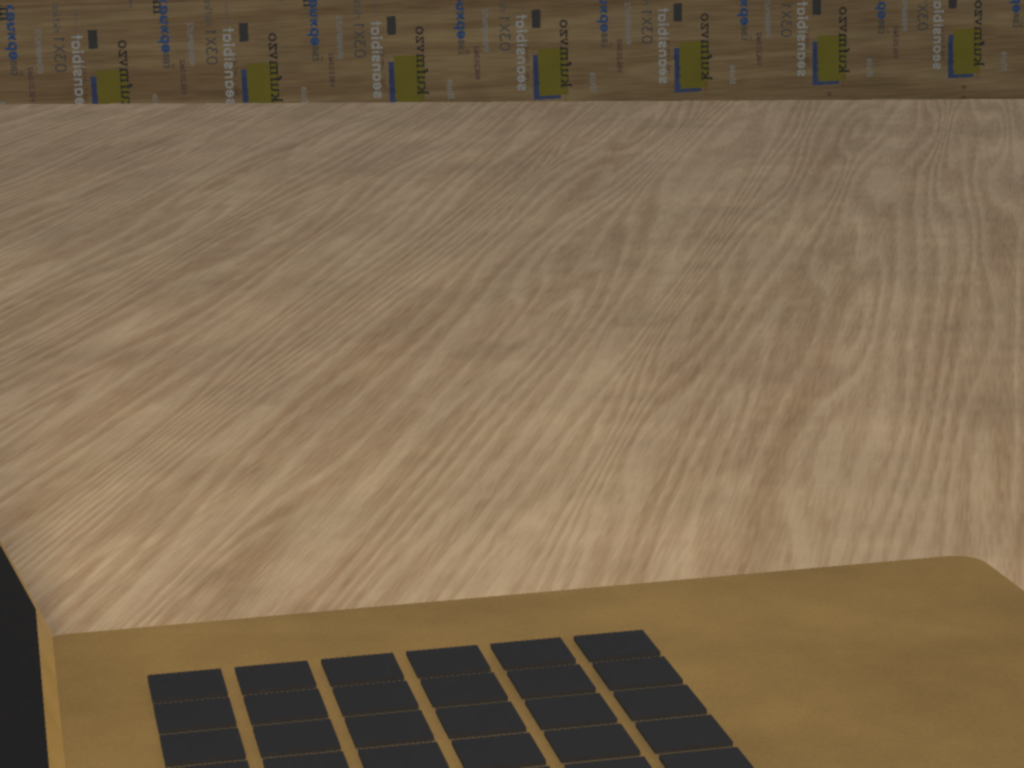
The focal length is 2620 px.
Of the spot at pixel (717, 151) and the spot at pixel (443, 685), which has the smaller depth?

The spot at pixel (443, 685).

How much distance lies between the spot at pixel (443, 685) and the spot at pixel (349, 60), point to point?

111.9 in.

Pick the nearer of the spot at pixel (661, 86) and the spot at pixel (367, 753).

The spot at pixel (367, 753).

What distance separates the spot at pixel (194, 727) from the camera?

21.2 in.

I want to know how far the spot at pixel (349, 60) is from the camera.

131.9 in.

